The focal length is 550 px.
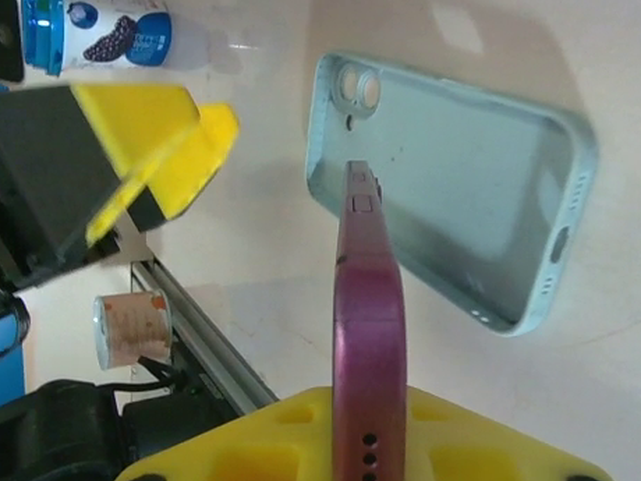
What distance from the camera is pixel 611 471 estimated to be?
0.498ft

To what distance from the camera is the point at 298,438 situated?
0.244 ft

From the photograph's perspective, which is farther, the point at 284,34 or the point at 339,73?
the point at 284,34

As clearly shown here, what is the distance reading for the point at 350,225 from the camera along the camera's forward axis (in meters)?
0.084

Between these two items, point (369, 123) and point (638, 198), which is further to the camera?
point (369, 123)

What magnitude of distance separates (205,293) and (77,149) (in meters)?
0.290

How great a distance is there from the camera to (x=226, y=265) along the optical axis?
41.7cm

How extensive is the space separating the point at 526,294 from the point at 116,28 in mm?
439

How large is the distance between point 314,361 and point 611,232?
19.2 centimetres

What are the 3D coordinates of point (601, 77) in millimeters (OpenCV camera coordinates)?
(78, -45, 145)

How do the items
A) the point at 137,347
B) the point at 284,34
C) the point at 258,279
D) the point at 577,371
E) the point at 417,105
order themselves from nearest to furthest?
the point at 577,371 < the point at 417,105 < the point at 284,34 < the point at 258,279 < the point at 137,347

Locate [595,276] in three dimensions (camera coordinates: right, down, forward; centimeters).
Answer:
(7.9, 1.0, 15.1)

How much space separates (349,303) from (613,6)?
0.130 meters

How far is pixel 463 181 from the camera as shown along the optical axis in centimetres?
19.4

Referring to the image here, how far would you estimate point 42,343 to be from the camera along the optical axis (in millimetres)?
688

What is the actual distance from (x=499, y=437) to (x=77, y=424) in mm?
378

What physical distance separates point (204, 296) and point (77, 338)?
0.326 meters

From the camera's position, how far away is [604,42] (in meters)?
0.143

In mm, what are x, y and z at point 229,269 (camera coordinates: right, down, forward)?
(-67, 21, 412)

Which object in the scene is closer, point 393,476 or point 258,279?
point 393,476

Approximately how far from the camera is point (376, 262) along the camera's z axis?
6.8cm

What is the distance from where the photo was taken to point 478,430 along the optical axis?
7.5 cm

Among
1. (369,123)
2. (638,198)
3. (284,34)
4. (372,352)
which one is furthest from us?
(284,34)
